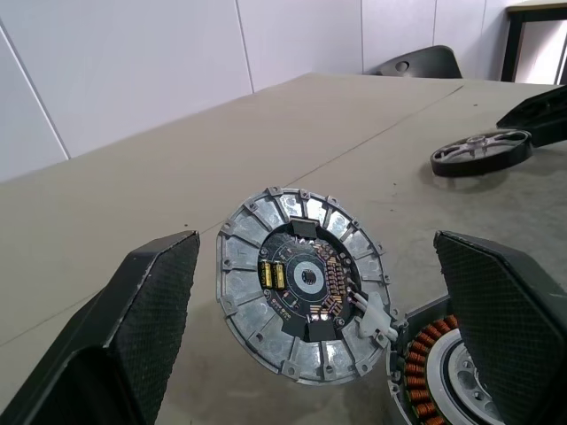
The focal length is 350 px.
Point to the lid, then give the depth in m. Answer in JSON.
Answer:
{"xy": [301, 283], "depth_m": 0.110}

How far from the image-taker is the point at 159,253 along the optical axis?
0.074m

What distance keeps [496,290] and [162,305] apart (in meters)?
0.069

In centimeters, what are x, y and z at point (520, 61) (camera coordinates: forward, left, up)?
(106.5, -72.7, 47.4)

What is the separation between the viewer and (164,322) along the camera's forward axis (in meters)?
0.074

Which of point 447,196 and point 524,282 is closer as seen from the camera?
point 524,282

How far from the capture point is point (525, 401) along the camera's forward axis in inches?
2.44

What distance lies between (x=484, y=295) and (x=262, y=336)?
52 mm

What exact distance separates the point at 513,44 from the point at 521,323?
1.298 meters

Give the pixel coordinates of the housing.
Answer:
(438, 372)

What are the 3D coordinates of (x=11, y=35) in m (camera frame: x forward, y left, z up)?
(0.383, 0.304, 0.199)

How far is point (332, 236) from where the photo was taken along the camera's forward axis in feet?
0.403

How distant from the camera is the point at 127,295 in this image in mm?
62

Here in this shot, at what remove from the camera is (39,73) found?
40.6cm

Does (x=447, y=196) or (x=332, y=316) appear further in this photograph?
(x=447, y=196)

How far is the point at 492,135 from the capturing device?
268 mm

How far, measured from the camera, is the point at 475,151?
0.859 ft

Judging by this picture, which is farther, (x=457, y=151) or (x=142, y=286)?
(x=457, y=151)

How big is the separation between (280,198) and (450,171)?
192 mm
